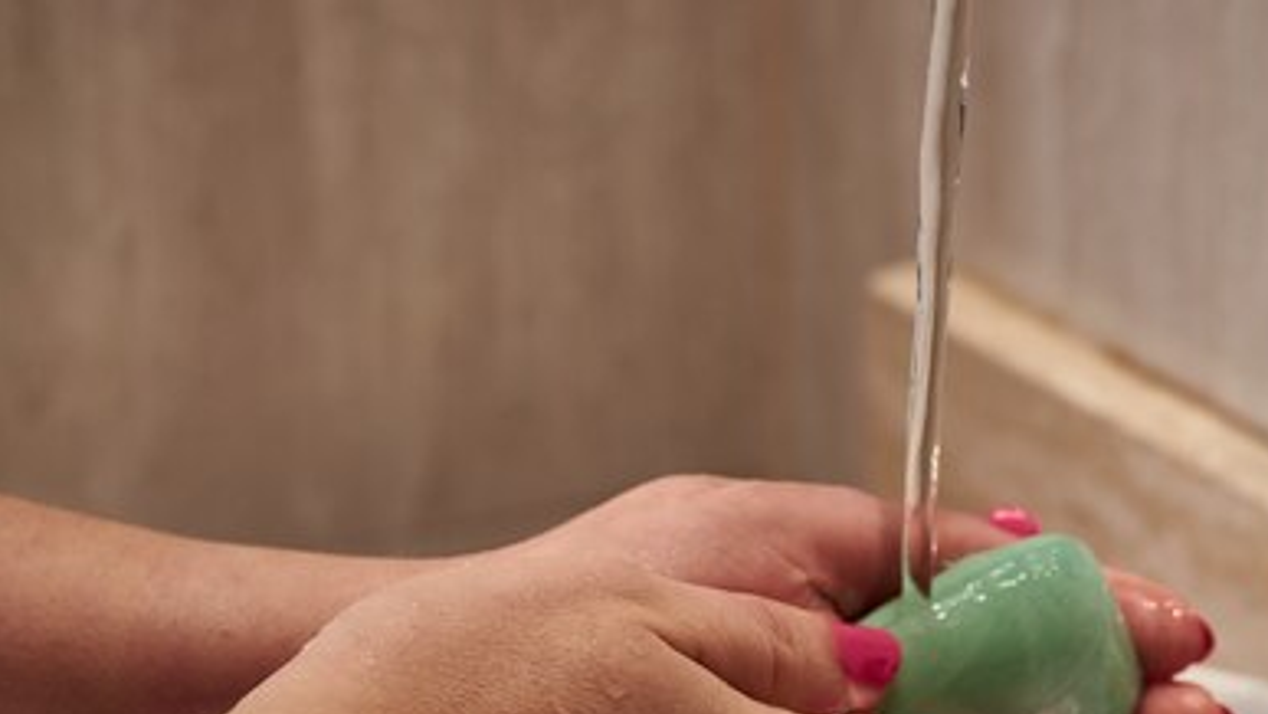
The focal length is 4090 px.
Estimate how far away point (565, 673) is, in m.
0.73
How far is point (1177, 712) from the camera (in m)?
0.86
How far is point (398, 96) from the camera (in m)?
1.20
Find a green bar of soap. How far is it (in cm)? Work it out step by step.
Pixel: (1017, 650)
Endpoints: (866, 623), (1138, 656)
Apparent size = √((1138 − 866)² + (656 − 623)²) = 274 px
Actual size ≈ 5.5 cm
Depth = focal length × actual size / apparent size = 4090 × 5.5 / 274 = 82.1 cm
